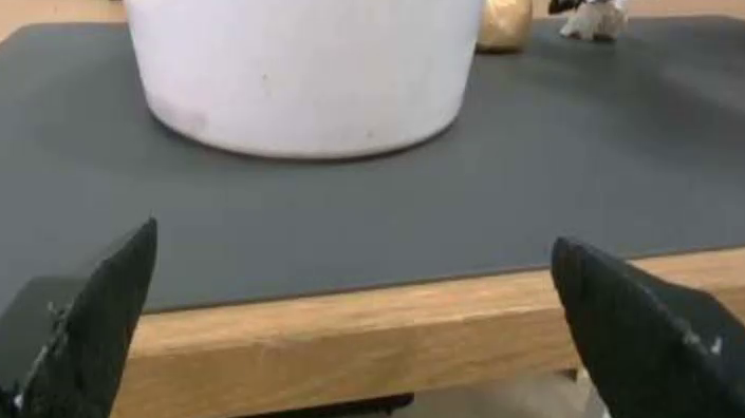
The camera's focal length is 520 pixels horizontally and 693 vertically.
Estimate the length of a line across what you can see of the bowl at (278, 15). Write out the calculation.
Physical span ≈ 18.2 cm
Edge pixels: (127, 15), (482, 15)
Apparent span = 482 − 127 = 355 px
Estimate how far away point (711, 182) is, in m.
0.25
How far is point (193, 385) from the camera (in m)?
0.16
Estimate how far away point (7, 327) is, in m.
0.09
